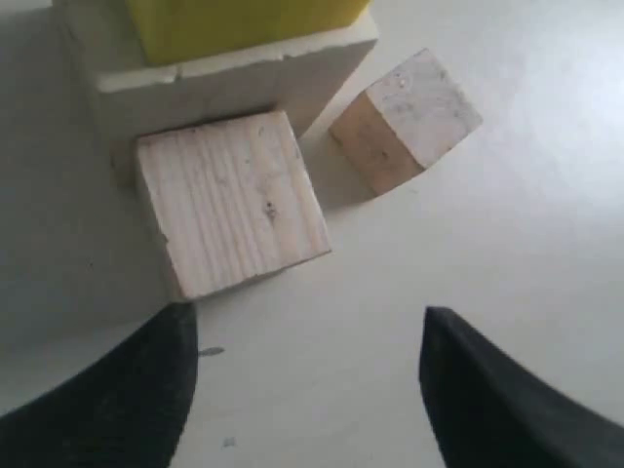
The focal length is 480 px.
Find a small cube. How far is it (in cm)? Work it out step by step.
Pixel: (402, 124)
Endpoints: (352, 163), (454, 85)
Size in pixels = √((454 - 352)² + (163 - 85)²) = 128 px
True size ≈ 5.3 cm
Distance = focal length · true size / size in pixels = 480 · 5.3 / 128 = 19.9 cm
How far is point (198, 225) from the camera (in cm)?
14.1
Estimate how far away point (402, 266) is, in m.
0.215
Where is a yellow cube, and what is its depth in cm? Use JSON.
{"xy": [178, 29], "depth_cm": 10.7}
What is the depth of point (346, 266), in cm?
20.7
